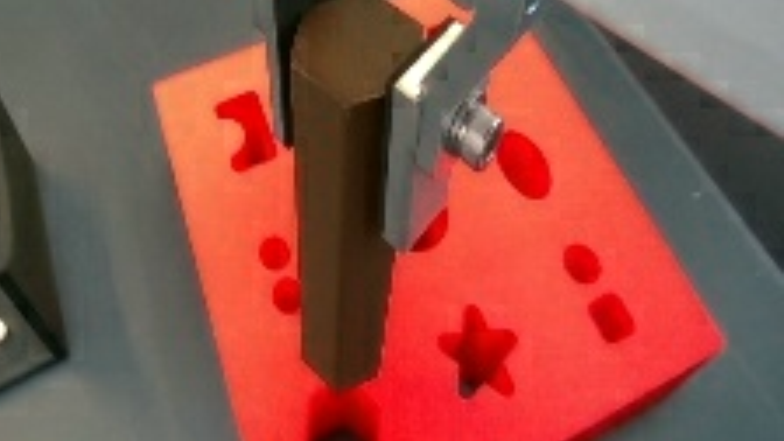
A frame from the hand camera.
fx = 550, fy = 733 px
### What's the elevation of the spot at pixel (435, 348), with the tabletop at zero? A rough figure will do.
2 inches

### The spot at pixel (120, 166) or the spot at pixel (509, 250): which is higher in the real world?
The spot at pixel (509, 250)

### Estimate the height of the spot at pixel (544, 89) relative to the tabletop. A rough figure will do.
2 inches

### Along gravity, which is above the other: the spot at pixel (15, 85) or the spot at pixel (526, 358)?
The spot at pixel (526, 358)

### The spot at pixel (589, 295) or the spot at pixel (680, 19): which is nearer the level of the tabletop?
The spot at pixel (589, 295)

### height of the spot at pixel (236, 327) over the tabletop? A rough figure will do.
2 inches

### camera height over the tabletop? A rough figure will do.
11 inches

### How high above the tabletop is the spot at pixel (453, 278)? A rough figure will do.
2 inches

